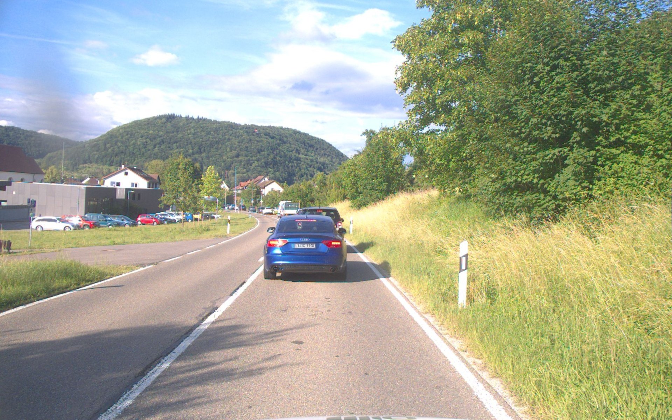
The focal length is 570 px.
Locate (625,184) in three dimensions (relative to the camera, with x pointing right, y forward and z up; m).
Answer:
(7.29, 14.52, 0.55)

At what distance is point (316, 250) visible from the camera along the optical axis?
11559mm

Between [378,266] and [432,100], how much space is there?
1040cm

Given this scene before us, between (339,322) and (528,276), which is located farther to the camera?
(528,276)

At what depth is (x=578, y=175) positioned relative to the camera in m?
16.1

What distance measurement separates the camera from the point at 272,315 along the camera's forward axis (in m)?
8.15

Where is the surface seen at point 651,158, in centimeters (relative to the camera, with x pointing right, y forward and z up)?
(802, 1460, 119)

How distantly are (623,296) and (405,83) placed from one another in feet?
66.6

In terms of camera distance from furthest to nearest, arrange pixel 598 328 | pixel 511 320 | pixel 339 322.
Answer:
pixel 339 322, pixel 511 320, pixel 598 328

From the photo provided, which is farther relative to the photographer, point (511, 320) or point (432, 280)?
point (432, 280)

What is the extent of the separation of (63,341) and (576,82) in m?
13.9

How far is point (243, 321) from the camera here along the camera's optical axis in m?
7.67

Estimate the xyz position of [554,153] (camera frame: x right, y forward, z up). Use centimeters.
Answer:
(595, 1581, 143)

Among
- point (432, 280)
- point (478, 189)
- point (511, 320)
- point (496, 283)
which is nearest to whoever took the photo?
point (511, 320)

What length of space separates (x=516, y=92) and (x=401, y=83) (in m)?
8.96

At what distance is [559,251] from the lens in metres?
10.5

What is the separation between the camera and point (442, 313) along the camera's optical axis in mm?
8277

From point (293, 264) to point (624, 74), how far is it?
10.1 meters

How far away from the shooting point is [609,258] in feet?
25.2

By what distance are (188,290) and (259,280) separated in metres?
2.06

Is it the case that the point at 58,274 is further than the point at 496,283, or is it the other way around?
the point at 58,274

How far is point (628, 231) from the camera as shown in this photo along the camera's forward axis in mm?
9777

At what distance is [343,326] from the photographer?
7498 millimetres
